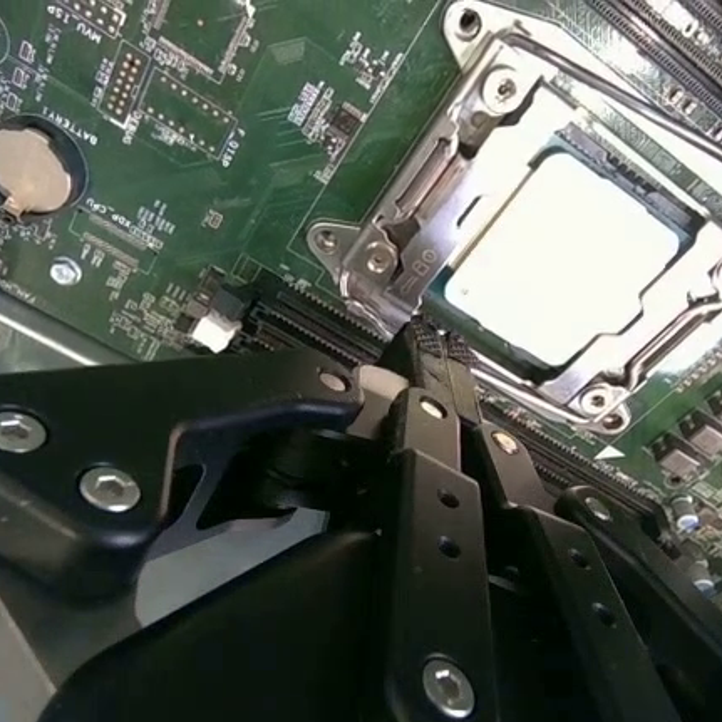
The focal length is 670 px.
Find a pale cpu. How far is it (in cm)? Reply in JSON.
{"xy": [560, 252], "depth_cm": 15.0}
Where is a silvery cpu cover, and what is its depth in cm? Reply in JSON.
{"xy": [719, 270], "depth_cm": 15.2}
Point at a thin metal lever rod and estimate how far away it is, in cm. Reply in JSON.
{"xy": [635, 109], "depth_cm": 13.7}
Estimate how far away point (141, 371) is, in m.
0.090
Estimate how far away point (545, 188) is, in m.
0.142
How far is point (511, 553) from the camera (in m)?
0.100
